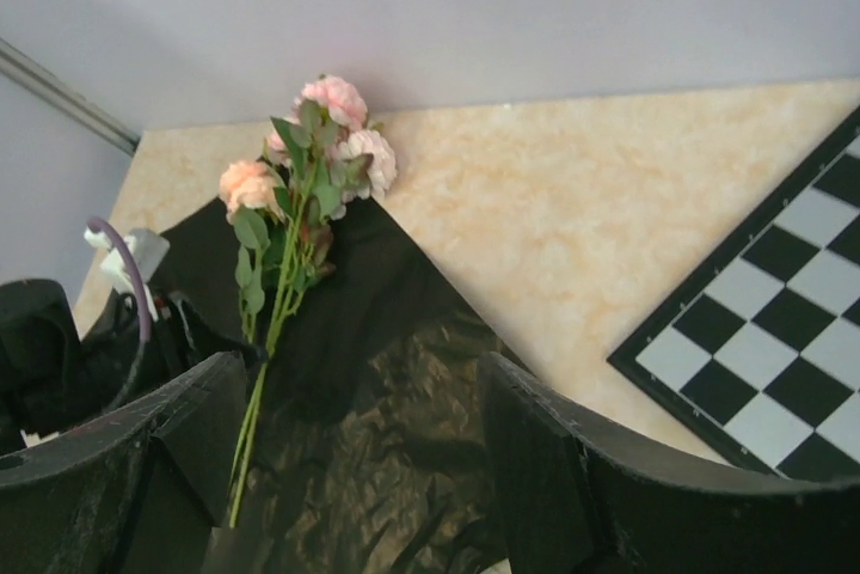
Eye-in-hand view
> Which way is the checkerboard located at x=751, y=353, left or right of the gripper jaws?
Right for the checkerboard located at x=751, y=353.
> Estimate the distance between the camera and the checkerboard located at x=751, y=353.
Roughly 36.1 centimetres from the viewpoint.
